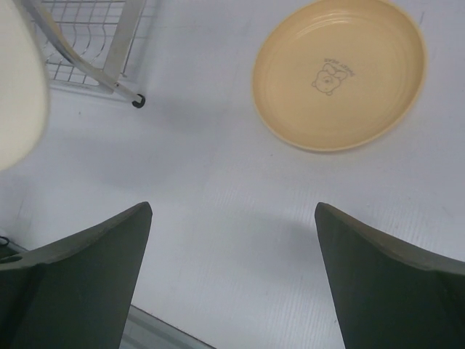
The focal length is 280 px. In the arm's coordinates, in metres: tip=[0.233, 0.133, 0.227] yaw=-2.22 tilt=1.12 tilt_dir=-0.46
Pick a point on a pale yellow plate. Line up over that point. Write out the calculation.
Pale yellow plate: pixel (339, 69)
Spot straight below the gripper: (297, 226)
Offset right in the picture ≈ 0.064 m
Offset up in the picture ≈ 0.195 m
Picture right, in the arm's axes = (cos(yaw), sin(yaw)) = (cos(-2.22), sin(-2.22)) = (-0.605, -0.797)
Picture up, in the arm's axes = (-sin(yaw), cos(yaw)) = (0.797, -0.605)
Move = offset right × picture right + offset up × picture up = 0.064 × (-0.605, -0.797) + 0.195 × (0.797, -0.605) = (0.117, -0.169) m
New position = tip + move = (0.233, 0.133) + (0.117, -0.169) = (0.350, -0.036) m
Length of the move = √(0.117² + (-0.169)²) = 0.206 m
Lined up before moving (within 0.02 m)? 0.206 ≥ 0.02, so no
